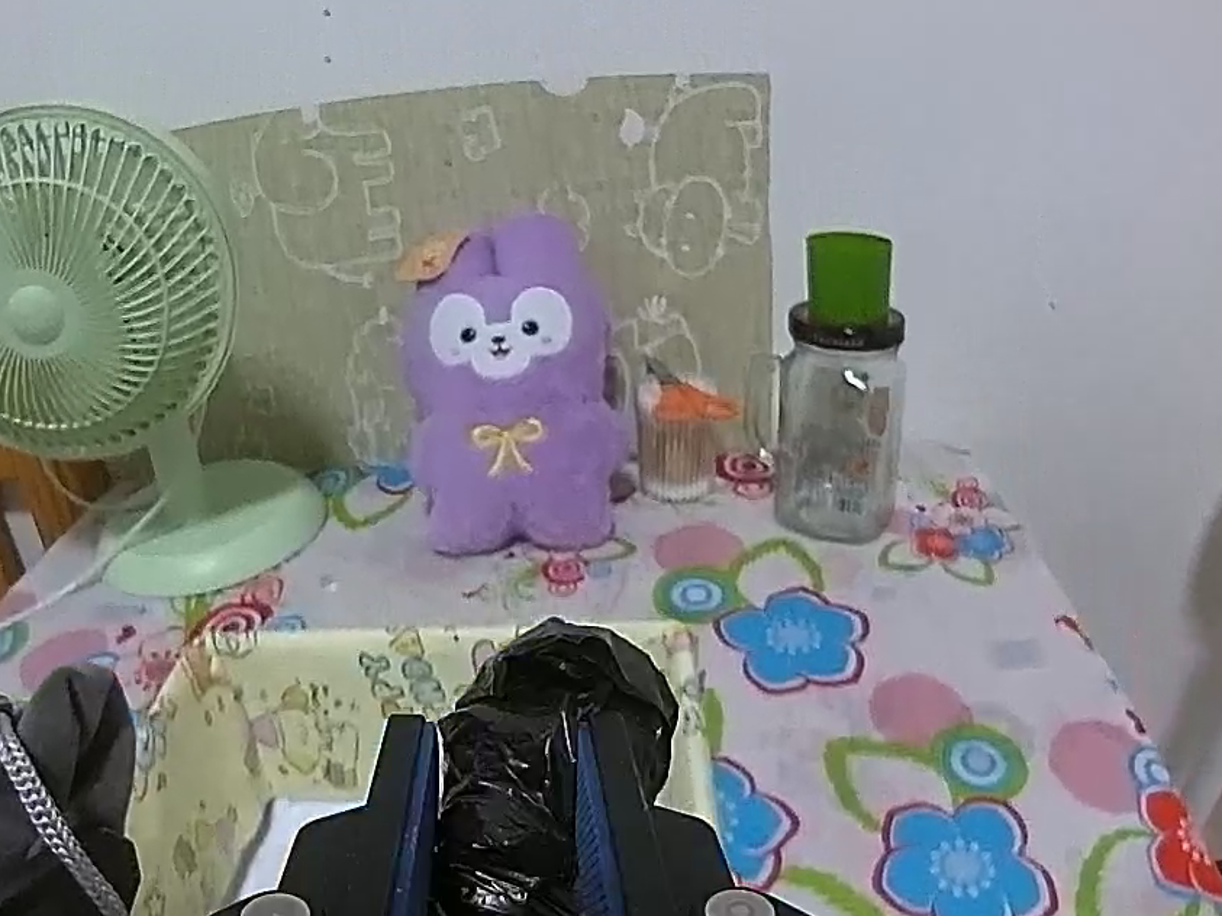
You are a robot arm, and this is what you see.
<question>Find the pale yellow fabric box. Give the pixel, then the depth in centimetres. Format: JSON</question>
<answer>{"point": [219, 758], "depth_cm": 33.5}</answer>
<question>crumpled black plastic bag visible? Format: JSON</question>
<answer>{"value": true}</answer>
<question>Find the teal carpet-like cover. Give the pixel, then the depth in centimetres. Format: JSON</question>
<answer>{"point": null, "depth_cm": null}</answer>
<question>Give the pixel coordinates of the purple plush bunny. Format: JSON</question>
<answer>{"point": [509, 396]}</answer>
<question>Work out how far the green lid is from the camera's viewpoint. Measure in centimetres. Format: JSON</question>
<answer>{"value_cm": 46.6}</answer>
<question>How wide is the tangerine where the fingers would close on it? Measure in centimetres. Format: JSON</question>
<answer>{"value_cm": null}</answer>
